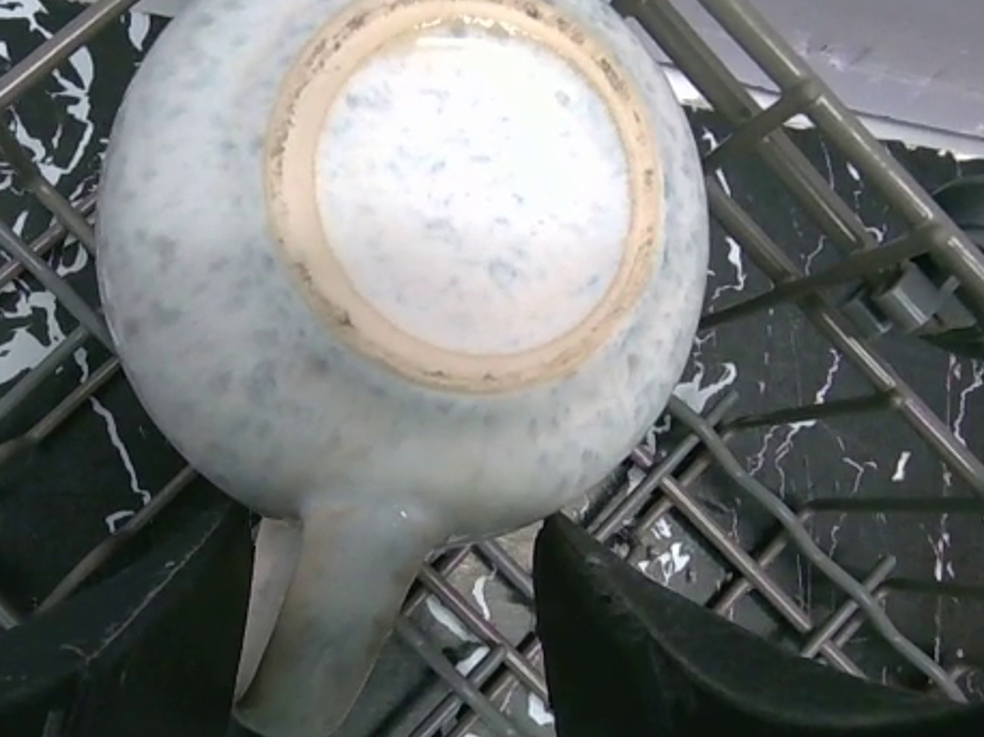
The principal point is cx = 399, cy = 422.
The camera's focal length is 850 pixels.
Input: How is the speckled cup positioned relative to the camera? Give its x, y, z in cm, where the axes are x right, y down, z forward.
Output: (0.0, -2.6, 9.7)
